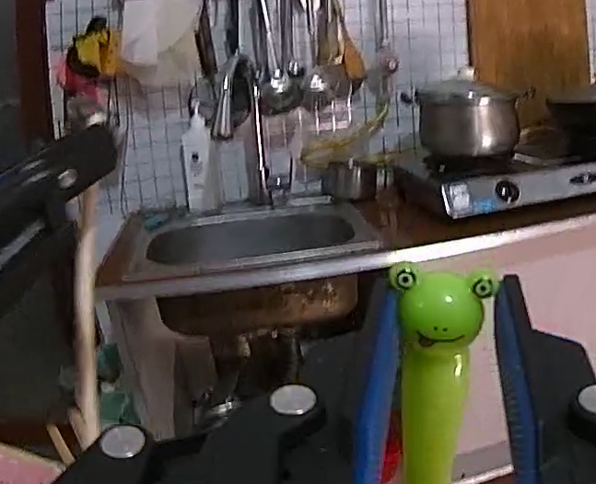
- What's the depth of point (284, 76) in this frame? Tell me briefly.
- Somewhere near 4.6 ft.
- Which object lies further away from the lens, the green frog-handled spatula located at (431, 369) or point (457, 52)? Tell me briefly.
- Point (457, 52) is more distant.
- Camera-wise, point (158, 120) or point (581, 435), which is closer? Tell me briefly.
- It's point (581, 435).
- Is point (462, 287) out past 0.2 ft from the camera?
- Yes
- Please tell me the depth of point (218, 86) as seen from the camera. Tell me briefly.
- 4.4 ft or so.
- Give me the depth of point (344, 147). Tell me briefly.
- Roughly 5.0 ft from the viewpoint.
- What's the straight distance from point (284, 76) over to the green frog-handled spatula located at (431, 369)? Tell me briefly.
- They're about 4.5 ft apart.
